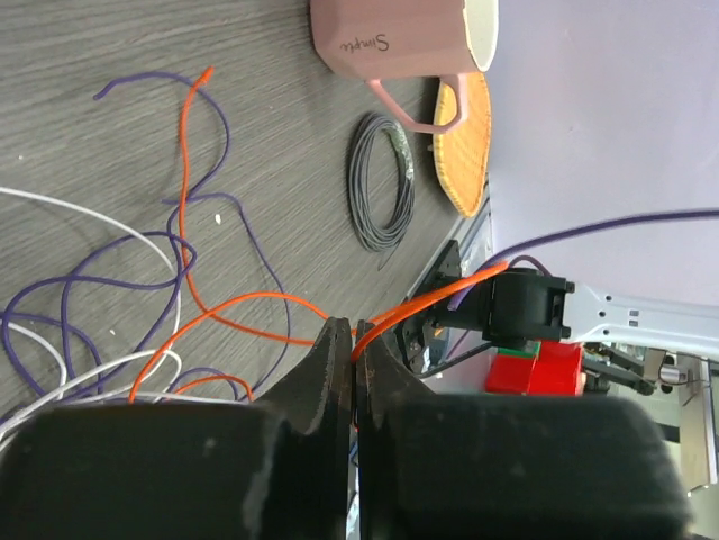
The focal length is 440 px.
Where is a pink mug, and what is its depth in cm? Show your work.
Location: (371, 39)
Opposite edges: (329, 66), (488, 66)
Span in pixels = 488 - 329 = 159 px
Real span ≈ 10.8 cm
Depth = focal length * real span / span in pixels = 440 * 10.8 / 159 = 29.9 cm
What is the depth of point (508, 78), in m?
0.650
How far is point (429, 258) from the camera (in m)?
0.536
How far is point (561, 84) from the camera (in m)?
0.626
